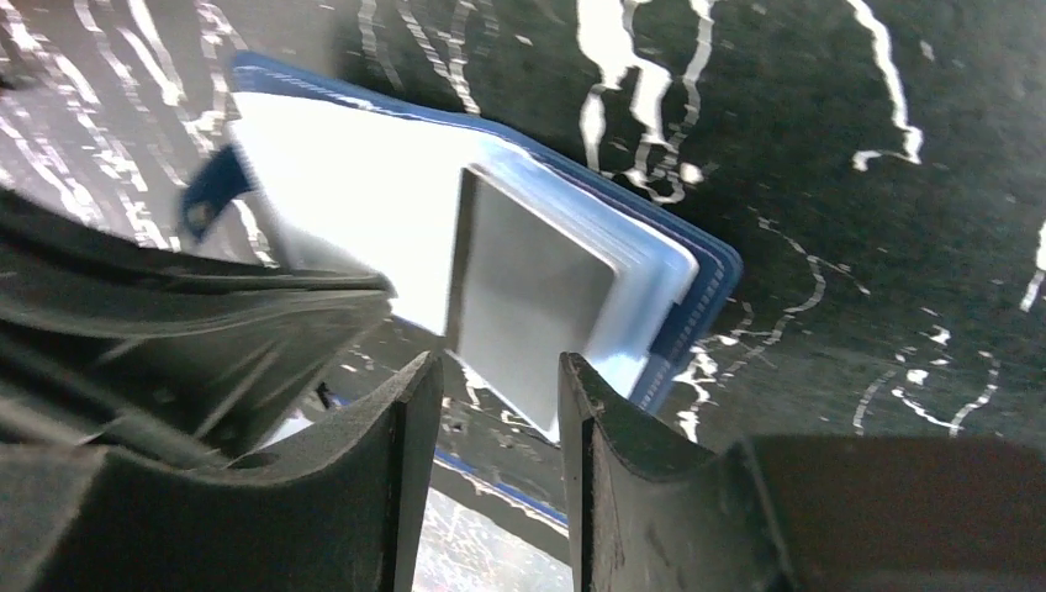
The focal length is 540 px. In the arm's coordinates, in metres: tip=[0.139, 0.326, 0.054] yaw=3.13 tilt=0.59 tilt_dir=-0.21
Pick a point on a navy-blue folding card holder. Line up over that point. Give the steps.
Navy-blue folding card holder: at (263, 74)
Spot straight below the gripper: (547, 305)
Gap right in the picture ~ -0.105 m
Gap up in the picture ~ 0.051 m
Picture right, in the arm's axes = (cos(yaw), sin(yaw)) = (cos(3.13), sin(3.13)) = (-1.000, 0.012)
Picture up, in the arm's axes = (-sin(yaw), cos(yaw)) = (-0.012, -1.000)
Move = gap right * picture right + gap up * picture up = -0.105 * (-1.000, 0.012) + 0.051 * (-0.012, -1.000) = (0.104, -0.052) m
Target = tip + move = (0.139, 0.326) + (0.104, -0.052) = (0.243, 0.274) m
Length of the move = sqrt(0.104**2 + (-0.052)**2) = 0.116 m
Already lined up (within 0.02 m)? 0.116 >= 0.02, so no
